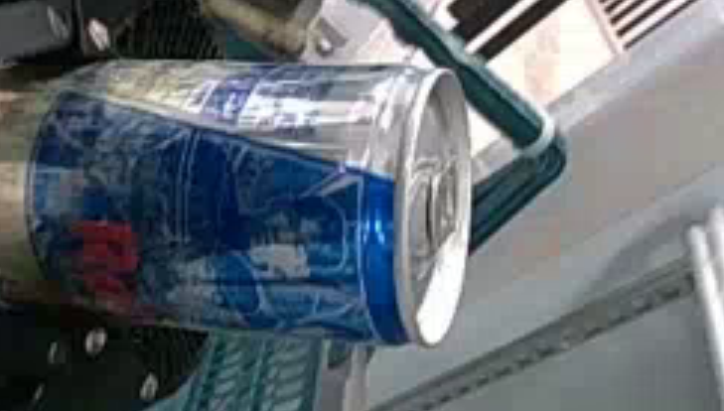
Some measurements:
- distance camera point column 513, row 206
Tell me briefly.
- The depth of point column 513, row 206 is 24.2 centimeters.
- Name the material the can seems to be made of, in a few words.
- Shiny metal, likely aluminum
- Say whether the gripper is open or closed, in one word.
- Open
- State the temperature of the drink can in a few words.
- Can't tell from the photo
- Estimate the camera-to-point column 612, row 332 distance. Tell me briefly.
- The camera sees point column 612, row 332 at a depth of 29.6 centimeters.
